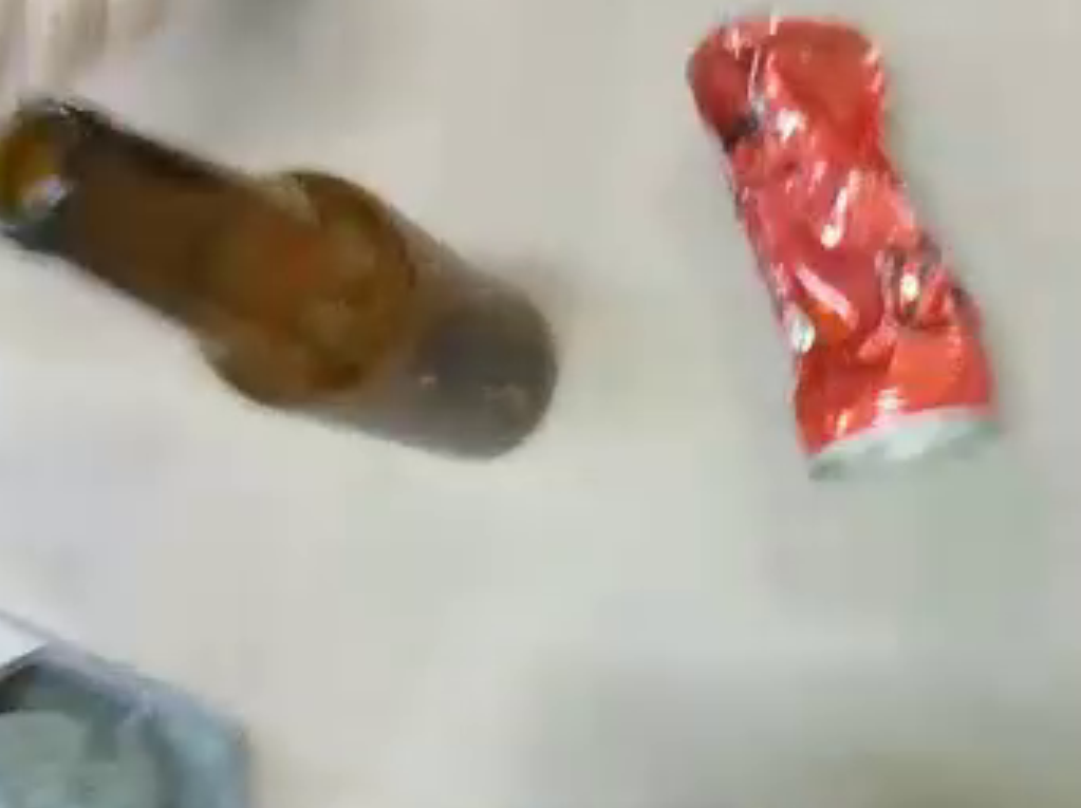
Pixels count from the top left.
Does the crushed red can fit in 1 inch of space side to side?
no
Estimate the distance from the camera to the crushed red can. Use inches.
10.9 inches
